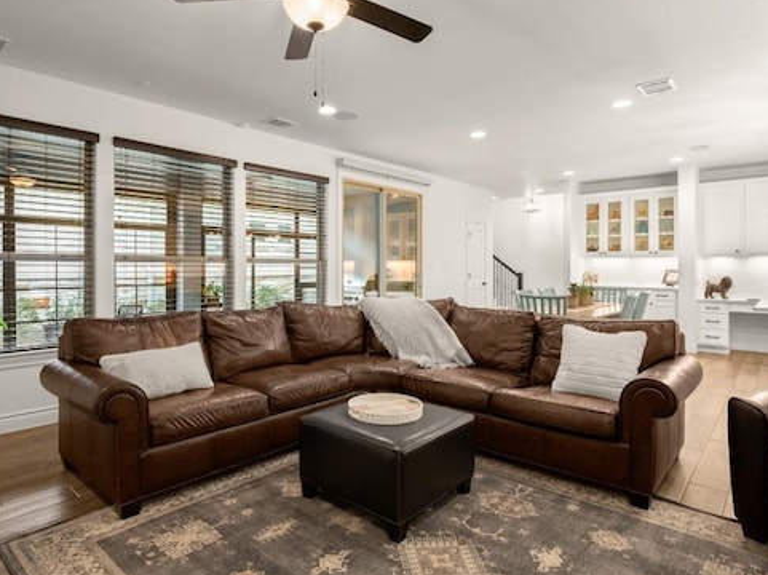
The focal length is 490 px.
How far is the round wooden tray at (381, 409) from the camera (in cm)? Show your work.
Edge pixels: (347, 408), (424, 408)
Physical size ≈ 39.6 cm
Size in pixels = 424 - 347 = 77 px
Distance from the camera = focal length * physical size / size in pixels = 490 * 39.6 / 77 = 252.0 cm
